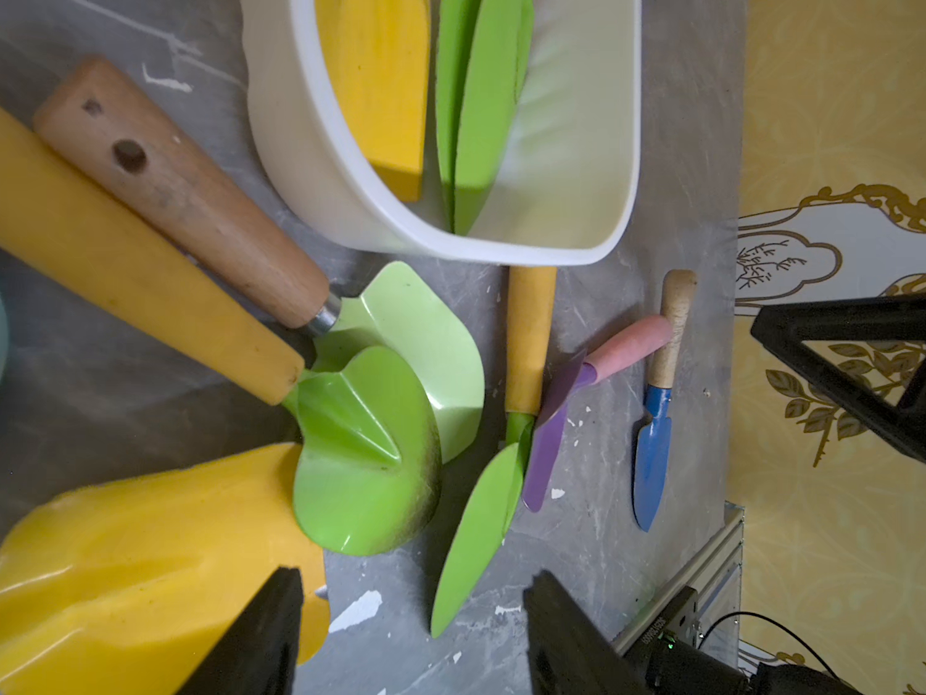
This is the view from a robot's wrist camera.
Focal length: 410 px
Prompt: From the TCP, which is closer: the yellow shovel located at column 117, row 576 or the green shovels located at column 367, row 461?
1. the yellow shovel 2. the green shovels
Response: 2

